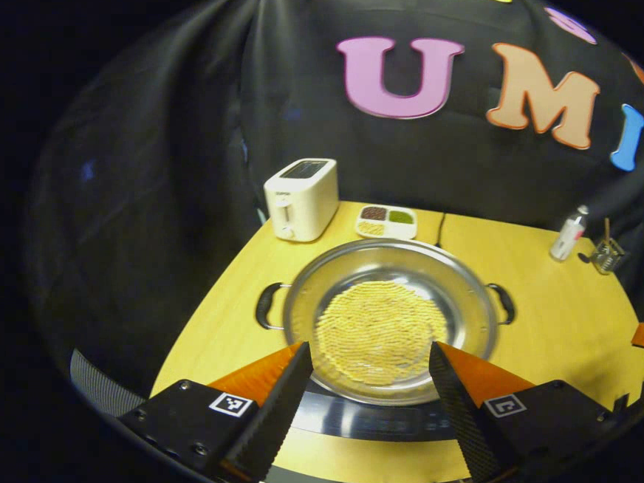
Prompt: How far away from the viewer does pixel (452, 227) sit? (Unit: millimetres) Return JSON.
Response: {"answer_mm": 567}

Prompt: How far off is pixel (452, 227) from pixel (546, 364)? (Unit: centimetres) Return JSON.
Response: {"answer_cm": 46.6}

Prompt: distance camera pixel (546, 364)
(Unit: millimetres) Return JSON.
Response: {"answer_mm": 203}

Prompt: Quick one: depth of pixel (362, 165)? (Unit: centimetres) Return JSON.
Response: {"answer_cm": 64.0}

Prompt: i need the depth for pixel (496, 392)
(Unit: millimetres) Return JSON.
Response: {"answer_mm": 57}

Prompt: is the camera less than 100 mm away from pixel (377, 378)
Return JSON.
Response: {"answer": false}

